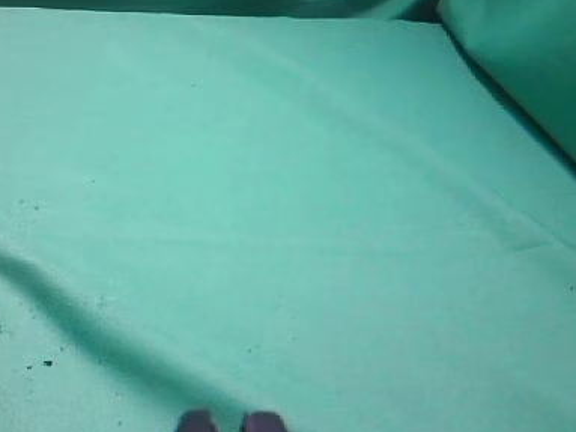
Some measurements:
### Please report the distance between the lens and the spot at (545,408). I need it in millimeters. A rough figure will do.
318 mm

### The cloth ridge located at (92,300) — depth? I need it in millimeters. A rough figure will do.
351 mm

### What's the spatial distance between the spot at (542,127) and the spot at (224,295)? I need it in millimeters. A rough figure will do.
290 mm

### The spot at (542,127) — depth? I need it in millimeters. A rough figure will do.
537 mm

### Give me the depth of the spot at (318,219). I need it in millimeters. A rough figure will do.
423 mm

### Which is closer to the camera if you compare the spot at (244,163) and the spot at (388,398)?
The spot at (388,398)

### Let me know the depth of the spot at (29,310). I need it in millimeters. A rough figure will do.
341 mm

